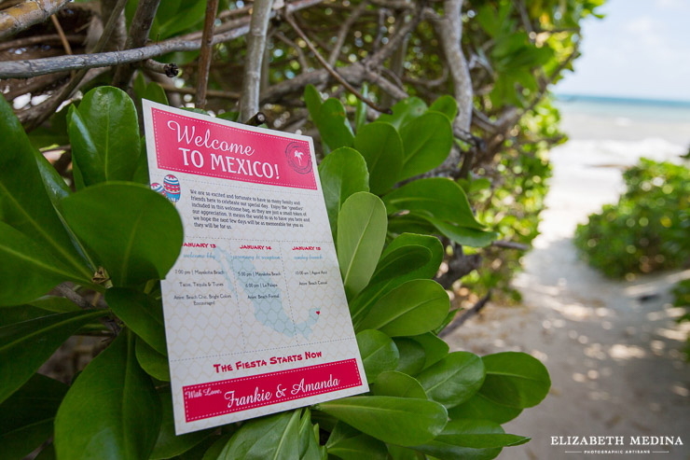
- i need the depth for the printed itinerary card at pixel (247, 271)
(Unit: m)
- 0.314 meters
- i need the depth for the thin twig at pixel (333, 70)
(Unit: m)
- 0.485 meters
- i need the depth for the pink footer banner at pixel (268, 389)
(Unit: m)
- 0.299 meters
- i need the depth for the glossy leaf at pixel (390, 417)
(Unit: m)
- 0.298 meters
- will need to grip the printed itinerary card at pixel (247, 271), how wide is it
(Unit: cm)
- 10.5 centimeters
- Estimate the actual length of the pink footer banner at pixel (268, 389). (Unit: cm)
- 9.9 centimeters
